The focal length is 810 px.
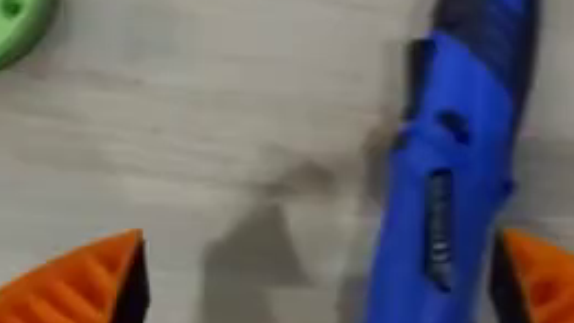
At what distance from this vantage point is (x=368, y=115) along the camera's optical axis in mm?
370

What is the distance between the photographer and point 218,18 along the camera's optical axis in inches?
14.75

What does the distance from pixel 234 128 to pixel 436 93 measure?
95 mm

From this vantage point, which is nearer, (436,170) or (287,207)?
(436,170)

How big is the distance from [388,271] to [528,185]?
0.085 m

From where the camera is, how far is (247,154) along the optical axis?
0.371 m

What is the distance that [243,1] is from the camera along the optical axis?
0.375 m

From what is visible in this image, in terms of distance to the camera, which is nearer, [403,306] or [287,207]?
[403,306]

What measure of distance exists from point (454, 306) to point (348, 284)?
59mm

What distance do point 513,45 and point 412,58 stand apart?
0.042m

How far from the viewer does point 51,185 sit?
1.224 feet

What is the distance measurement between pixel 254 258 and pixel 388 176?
0.236 feet

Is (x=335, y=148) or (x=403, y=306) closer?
(x=403, y=306)

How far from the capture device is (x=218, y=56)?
14.71 inches

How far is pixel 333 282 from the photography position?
36.7cm

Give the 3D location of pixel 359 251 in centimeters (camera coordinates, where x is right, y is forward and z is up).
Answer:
(3.3, 36.7, -4.2)

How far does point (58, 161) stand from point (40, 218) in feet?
0.091

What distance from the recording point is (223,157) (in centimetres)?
37.1

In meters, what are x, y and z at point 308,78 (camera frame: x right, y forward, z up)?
(0.010, 0.372, 0.038)

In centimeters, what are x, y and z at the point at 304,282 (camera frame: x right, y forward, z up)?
(0.8, 36.7, -5.6)

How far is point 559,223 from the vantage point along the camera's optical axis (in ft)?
1.197
